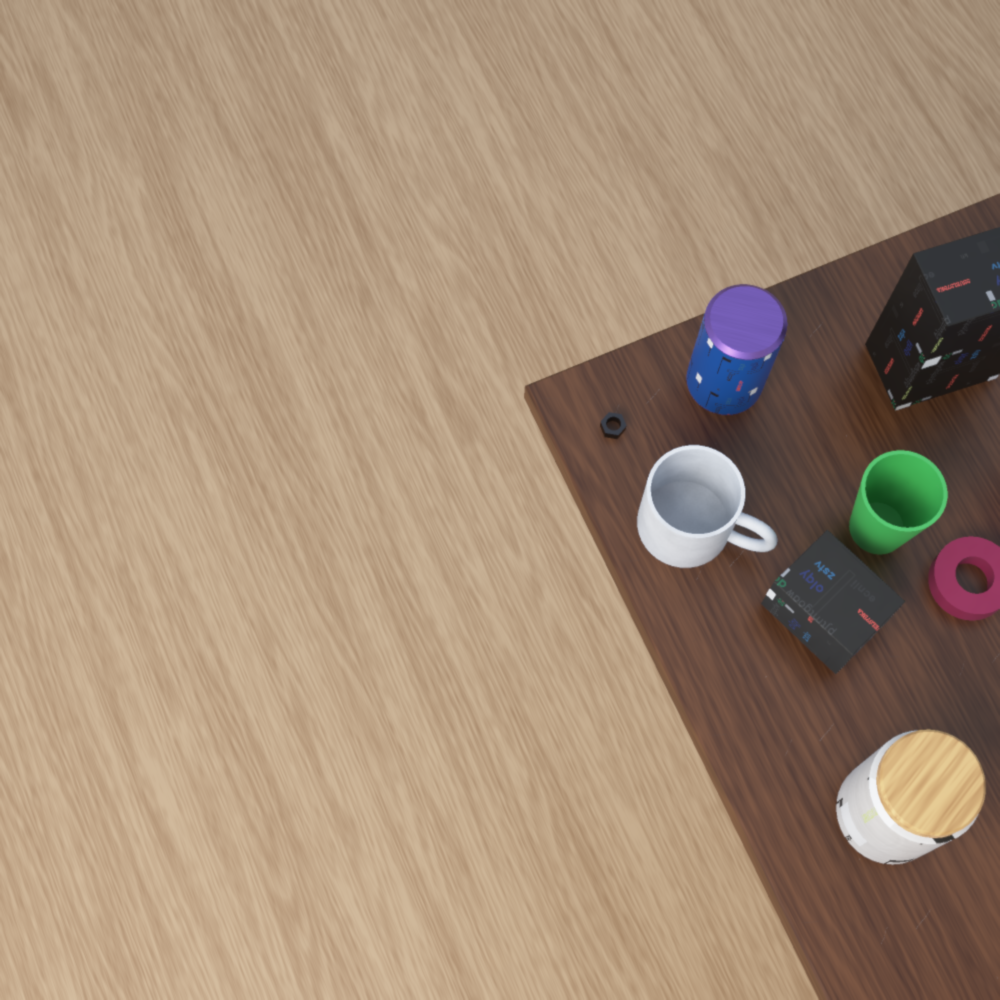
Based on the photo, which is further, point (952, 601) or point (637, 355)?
point (637, 355)

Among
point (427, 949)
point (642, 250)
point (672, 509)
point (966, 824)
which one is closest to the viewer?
point (966, 824)

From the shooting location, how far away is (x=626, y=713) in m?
2.232

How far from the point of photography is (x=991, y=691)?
1.332m

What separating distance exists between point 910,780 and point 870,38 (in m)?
1.734

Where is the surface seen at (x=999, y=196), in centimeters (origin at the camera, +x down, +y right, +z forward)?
(-27.3, 45.0, 148.5)

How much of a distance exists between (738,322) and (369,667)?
3.534 feet

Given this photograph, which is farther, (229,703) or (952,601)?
(229,703)

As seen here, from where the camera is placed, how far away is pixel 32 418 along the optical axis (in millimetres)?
2361

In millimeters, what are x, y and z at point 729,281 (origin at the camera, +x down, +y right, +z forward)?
(-325, 342, 2454)

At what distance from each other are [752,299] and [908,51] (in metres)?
1.466

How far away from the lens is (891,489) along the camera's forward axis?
4.450ft

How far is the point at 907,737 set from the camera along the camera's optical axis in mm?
1178

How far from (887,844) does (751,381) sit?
0.381m

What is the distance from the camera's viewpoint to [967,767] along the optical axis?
1.171m

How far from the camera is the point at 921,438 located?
1405 millimetres

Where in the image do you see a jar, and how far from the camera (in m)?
[911, 796], 1.163 m

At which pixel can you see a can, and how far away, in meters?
(736, 348), 1.296 meters

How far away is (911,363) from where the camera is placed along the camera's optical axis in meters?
1.346
